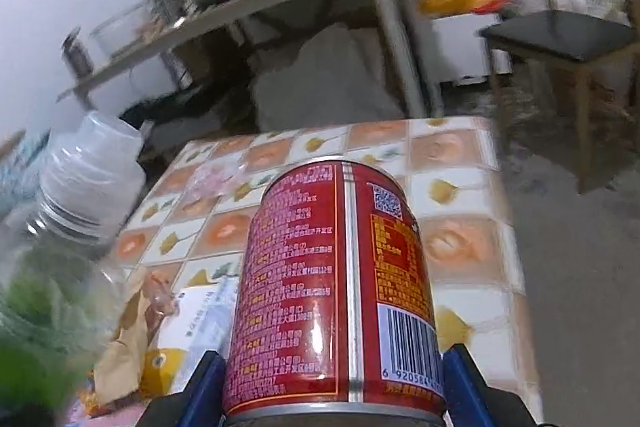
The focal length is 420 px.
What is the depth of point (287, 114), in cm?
149.4
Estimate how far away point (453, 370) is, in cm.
10.3
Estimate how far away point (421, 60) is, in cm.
164.8
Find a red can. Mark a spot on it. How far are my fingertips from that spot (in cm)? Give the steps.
Where the fingertips would meet: pixel (335, 369), depth: about 12.9 cm
Red can: pixel (334, 367), depth: about 8.8 cm
Forward = object depth - fingertip depth = 8.8 - 12.9 = -4.1 cm
Right of the fingertips: about 0.0 cm
Down from the fingertips: about -1.2 cm
Total distance = sqrt(forward^2 + right^2 + down^2) = sqrt((-4.1)^2 + 0.0^2 + (-1.2)^2) = 4.3 cm
